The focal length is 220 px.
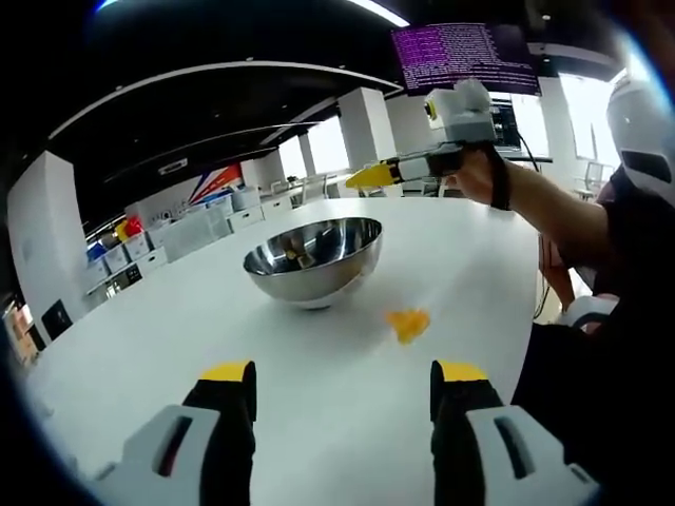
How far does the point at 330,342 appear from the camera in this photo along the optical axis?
0.814ft

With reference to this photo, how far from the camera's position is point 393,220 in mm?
665

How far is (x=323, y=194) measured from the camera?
2969mm

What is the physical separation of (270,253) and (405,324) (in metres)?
0.239

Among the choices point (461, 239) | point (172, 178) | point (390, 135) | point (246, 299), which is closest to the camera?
point (246, 299)

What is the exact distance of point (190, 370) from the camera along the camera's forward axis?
22.1 cm

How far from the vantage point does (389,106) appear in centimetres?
413.9

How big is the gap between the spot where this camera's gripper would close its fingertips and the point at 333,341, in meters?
0.133

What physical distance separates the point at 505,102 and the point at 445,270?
0.856 meters

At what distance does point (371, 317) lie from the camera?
274 mm

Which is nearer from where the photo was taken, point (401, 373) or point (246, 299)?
point (401, 373)

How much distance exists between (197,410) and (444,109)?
11.76 inches

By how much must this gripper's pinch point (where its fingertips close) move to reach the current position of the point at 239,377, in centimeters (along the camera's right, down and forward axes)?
(-4.5, 0.4, -4.2)

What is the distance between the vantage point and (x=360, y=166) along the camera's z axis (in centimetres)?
424.8

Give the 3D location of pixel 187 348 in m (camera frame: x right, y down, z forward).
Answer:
(-0.251, 0.145, 0.268)

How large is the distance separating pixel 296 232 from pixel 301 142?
6434 mm

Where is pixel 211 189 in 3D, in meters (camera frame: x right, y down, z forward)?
(-4.304, -2.202, 6.041)

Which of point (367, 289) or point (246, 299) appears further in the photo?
point (246, 299)

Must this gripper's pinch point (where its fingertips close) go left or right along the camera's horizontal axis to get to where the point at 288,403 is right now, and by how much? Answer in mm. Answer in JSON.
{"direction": "left", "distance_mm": 51}

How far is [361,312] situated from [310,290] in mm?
86

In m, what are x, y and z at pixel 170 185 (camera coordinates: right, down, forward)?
(-5.883, -2.442, 5.517)

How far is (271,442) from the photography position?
0.132 meters

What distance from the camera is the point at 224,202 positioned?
2170 mm

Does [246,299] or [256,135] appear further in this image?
[256,135]

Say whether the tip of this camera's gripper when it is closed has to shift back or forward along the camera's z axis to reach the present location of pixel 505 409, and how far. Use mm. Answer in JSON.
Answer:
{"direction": "back", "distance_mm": 75}

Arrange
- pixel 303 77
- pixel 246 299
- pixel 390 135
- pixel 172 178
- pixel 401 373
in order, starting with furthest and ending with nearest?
pixel 172 178, pixel 390 135, pixel 303 77, pixel 246 299, pixel 401 373

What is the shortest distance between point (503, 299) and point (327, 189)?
303.0cm
